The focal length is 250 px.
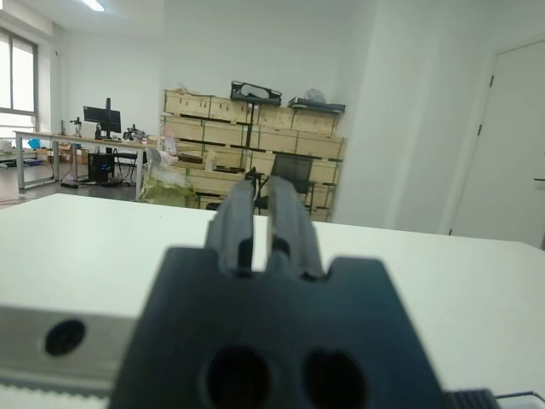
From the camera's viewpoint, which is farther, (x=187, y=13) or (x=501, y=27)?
(x=187, y=13)

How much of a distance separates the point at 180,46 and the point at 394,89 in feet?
7.61

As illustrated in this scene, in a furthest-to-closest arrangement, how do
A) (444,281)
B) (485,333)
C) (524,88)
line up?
1. (524,88)
2. (444,281)
3. (485,333)

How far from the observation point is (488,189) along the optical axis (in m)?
2.03

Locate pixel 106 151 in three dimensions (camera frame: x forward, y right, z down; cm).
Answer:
(390.0, -239.5, -85.5)

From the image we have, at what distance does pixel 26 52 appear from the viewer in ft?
12.94

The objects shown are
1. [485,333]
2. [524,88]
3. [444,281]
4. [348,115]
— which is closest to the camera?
[485,333]

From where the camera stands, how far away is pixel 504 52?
1.96m

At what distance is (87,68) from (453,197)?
5.59 m

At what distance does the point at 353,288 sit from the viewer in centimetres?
5.8

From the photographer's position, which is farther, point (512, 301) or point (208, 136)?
point (208, 136)

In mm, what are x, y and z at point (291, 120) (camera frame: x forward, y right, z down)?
(2750, 349, -938)

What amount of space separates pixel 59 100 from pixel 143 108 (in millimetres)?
1519

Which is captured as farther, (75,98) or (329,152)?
(75,98)

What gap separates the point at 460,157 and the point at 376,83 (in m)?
1.03

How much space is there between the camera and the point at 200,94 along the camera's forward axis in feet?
9.44

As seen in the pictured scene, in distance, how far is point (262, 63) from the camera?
2.84m

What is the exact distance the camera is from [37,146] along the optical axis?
407.3 cm

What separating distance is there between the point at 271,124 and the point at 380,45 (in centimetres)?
122.3

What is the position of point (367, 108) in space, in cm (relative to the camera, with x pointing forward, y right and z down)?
(235.4, 101.1, -91.6)

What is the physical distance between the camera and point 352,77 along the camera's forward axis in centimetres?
253.1

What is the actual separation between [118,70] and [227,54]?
2.50m

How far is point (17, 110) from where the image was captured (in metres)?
4.00
